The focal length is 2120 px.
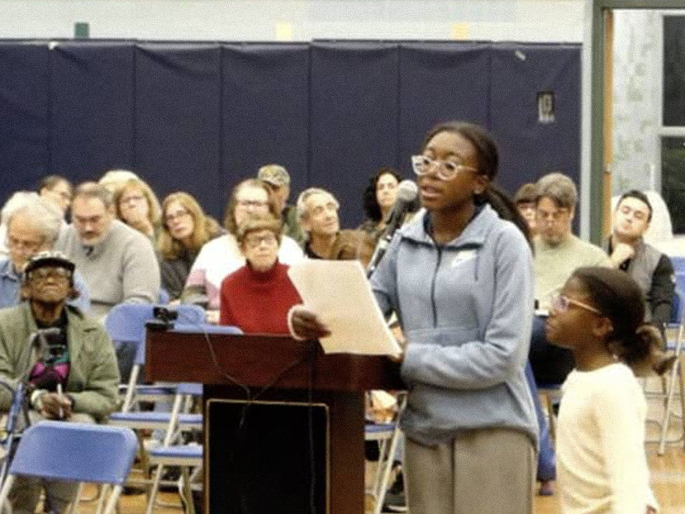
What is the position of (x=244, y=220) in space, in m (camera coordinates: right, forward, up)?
(-0.54, 11.57, 0.20)

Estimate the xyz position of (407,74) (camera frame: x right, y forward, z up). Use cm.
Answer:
(56, 1834, 158)

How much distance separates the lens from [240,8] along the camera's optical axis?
1875 centimetres

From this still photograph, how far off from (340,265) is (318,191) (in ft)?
23.5

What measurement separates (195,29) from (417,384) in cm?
1335

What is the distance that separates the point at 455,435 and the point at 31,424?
3.20m

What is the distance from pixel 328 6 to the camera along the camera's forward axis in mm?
18641

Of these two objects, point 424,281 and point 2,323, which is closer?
point 424,281

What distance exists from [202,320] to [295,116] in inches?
345

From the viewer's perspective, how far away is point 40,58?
18.5 metres

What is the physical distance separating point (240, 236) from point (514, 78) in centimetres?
854

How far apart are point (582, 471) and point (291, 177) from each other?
44.0 ft

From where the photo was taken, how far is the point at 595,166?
17.2m

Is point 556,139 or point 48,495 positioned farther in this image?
point 556,139

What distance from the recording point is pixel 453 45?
1827 centimetres

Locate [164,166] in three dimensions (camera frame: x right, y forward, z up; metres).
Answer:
(-1.57, 18.62, 0.80)

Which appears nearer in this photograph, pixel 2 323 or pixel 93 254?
pixel 2 323

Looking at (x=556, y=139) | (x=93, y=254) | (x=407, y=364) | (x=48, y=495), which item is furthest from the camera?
(x=556, y=139)

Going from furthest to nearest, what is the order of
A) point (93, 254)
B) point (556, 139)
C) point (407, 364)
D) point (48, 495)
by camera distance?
point (556, 139)
point (93, 254)
point (48, 495)
point (407, 364)

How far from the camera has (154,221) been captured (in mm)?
12773

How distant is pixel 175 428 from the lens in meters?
9.27

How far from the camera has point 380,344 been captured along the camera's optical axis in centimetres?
551

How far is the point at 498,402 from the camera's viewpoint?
5.77 m
